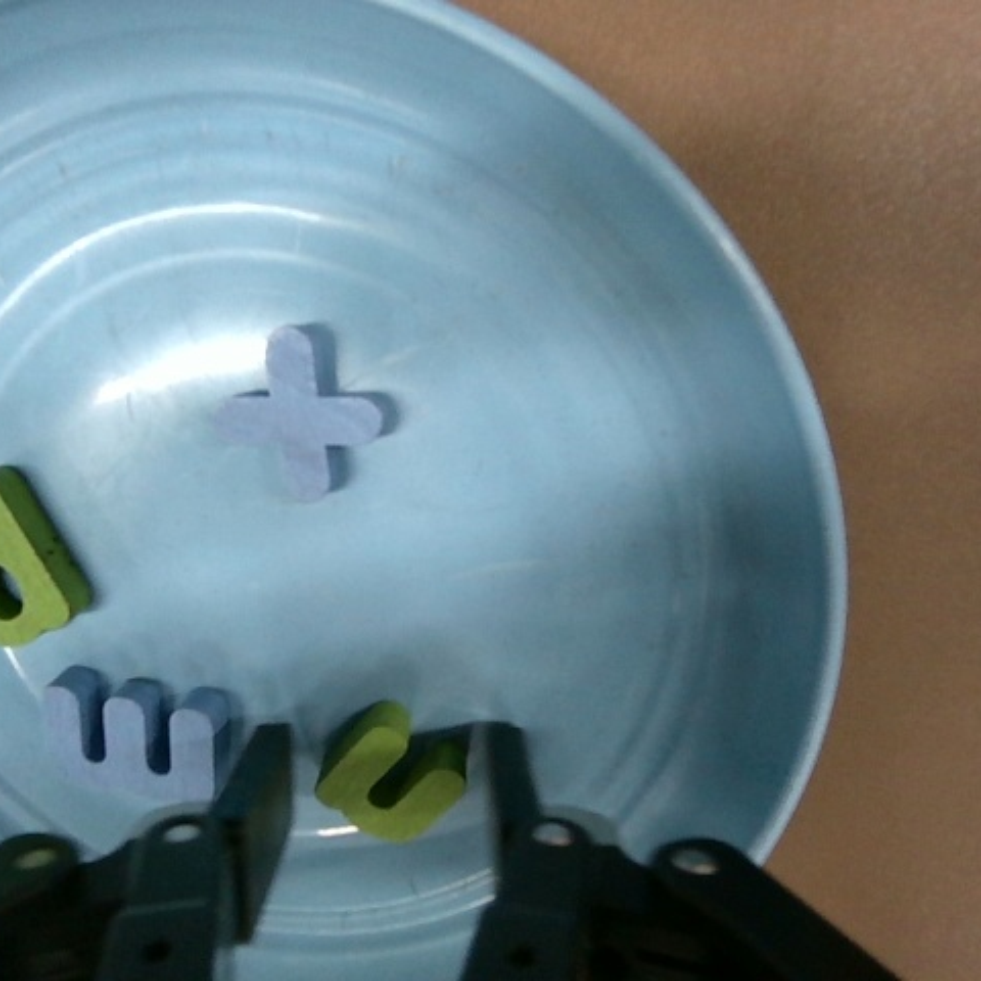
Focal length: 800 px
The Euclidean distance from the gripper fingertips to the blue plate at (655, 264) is 11.6 cm.
